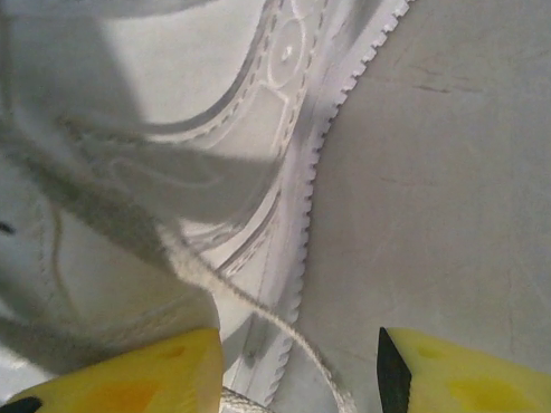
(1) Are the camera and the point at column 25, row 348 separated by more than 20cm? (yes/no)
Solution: no
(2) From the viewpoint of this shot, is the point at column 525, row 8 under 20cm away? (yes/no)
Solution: yes
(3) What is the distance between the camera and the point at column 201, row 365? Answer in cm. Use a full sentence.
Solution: The depth of the point at column 201, row 365 is 7.9cm.
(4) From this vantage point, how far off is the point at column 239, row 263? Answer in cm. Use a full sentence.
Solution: The depth at the point at column 239, row 263 is 10.6cm.
